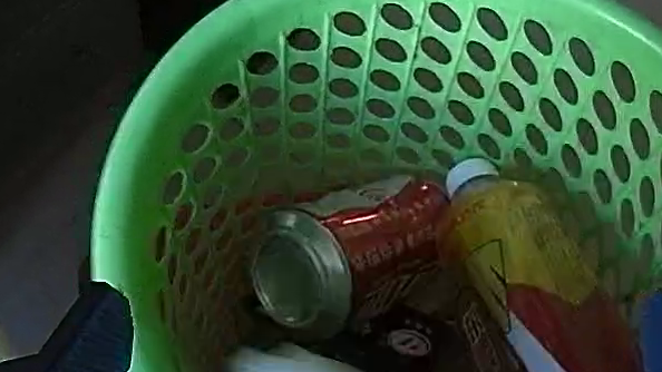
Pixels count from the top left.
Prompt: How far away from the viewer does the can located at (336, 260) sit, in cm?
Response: Depth: 29.1 cm.

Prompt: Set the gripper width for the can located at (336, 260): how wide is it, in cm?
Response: 6.2 cm

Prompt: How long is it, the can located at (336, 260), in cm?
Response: I'd put the can located at (336, 260) at 9.3 cm.

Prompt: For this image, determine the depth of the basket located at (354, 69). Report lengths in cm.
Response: Somewhere near 32.3 cm.

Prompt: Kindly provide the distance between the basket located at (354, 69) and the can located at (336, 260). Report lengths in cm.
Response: Approximately 9.0 cm.

